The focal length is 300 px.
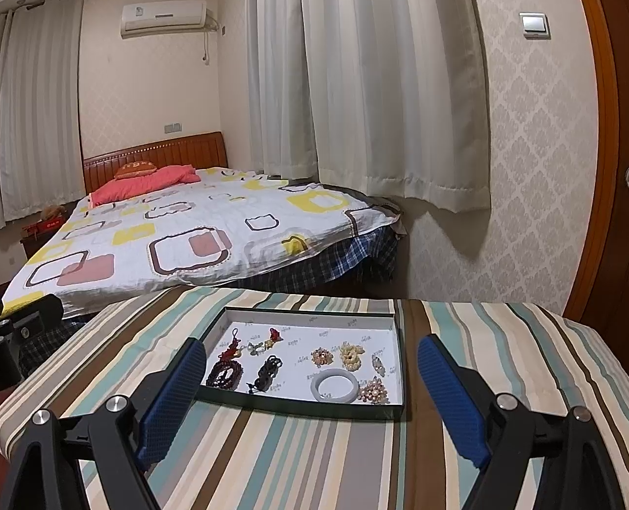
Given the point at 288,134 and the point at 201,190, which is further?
the point at 201,190

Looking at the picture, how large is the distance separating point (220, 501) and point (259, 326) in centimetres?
35.4

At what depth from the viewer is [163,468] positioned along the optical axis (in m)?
0.274

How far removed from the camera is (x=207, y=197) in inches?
61.18

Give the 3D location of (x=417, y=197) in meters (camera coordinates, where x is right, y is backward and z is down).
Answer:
(0.379, -1.044, -0.214)

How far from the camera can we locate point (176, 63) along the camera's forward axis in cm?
225.2

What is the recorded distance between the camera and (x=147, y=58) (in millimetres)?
2067

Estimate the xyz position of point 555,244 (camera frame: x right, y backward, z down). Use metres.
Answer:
(0.706, -0.673, -0.036)

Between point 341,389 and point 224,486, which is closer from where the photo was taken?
point 224,486

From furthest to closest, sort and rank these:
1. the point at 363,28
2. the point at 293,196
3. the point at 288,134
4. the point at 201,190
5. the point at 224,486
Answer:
the point at 201,190 > the point at 288,134 > the point at 293,196 > the point at 363,28 > the point at 224,486

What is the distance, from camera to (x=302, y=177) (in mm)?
1542

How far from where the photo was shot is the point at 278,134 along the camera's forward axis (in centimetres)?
156.1

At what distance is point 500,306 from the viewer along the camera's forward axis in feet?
1.971

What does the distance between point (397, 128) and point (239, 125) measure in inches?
72.60

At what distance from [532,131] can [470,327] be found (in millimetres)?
606

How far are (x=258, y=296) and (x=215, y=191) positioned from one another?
3.828 ft

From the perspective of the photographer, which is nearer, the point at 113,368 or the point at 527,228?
the point at 113,368

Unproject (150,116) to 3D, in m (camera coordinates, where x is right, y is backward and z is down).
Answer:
(-1.528, -2.305, -1.312)

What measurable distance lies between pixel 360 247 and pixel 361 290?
40.6cm

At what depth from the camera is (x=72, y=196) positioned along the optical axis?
1.982 meters

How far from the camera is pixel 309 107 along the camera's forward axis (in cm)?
139.4

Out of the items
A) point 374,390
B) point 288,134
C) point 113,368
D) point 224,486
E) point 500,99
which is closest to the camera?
point 224,486
